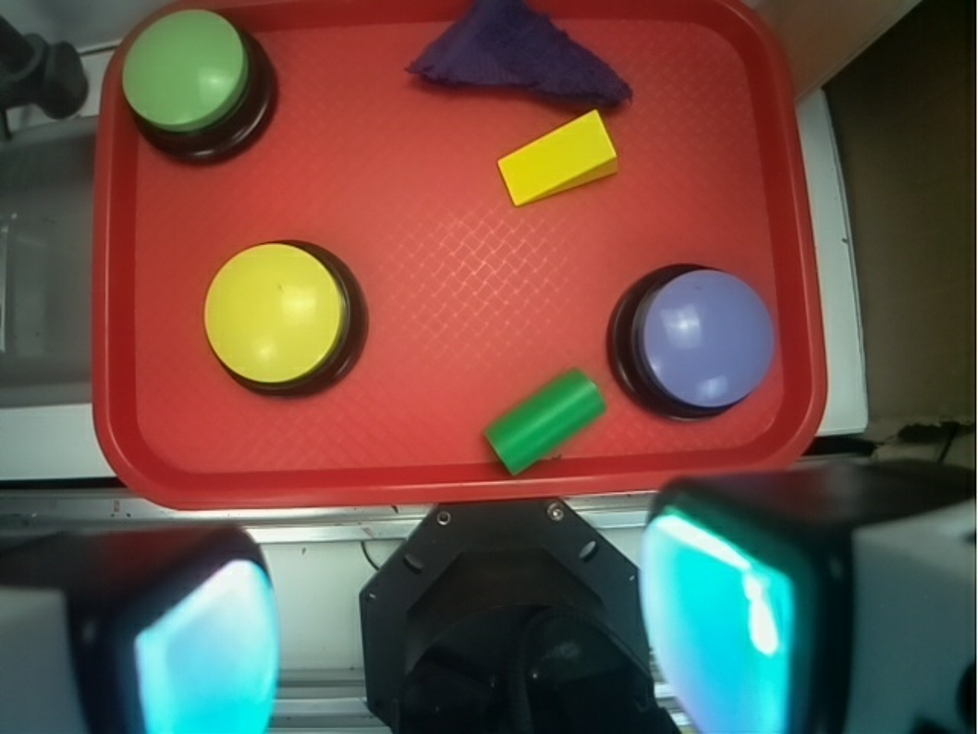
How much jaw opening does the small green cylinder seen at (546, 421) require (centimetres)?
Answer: Around 2.9 cm across.
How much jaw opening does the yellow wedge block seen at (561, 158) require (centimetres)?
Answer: Around 3.1 cm across.
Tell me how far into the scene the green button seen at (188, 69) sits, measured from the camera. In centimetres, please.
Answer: The depth is 25.1 cm.
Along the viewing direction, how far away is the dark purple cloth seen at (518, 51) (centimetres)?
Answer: 27.2 cm from the camera.
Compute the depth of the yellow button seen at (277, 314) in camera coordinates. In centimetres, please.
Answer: Around 24.4 cm.
